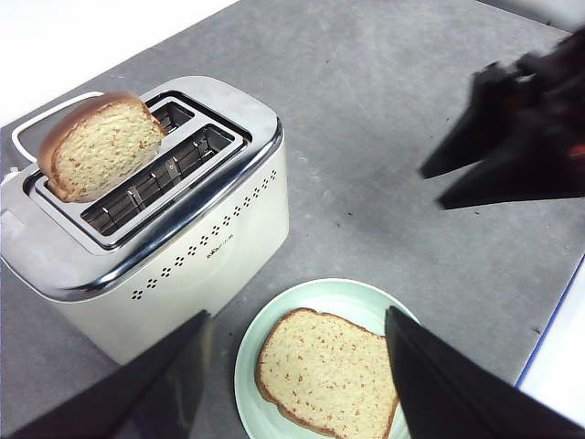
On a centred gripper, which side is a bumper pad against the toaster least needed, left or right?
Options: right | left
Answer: right
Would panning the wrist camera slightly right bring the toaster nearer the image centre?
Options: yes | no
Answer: no
